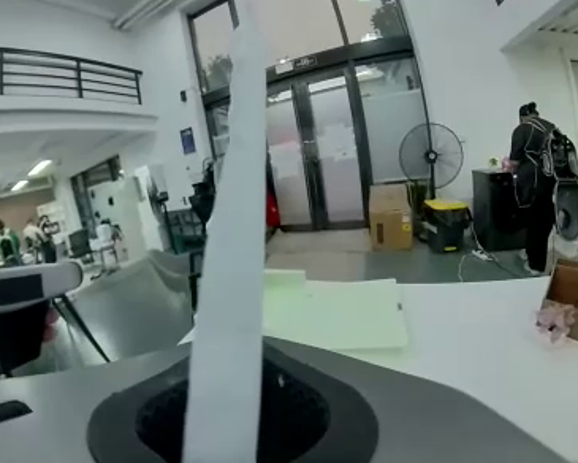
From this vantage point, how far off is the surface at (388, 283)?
About 75.8 centimetres
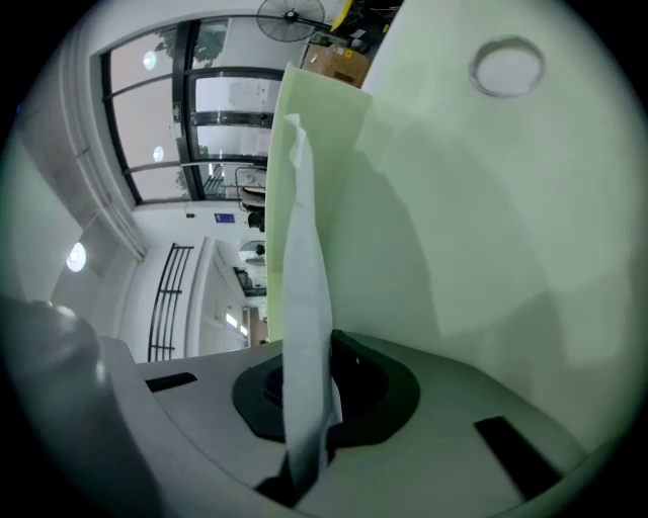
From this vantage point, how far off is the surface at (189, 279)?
About 256.0 centimetres
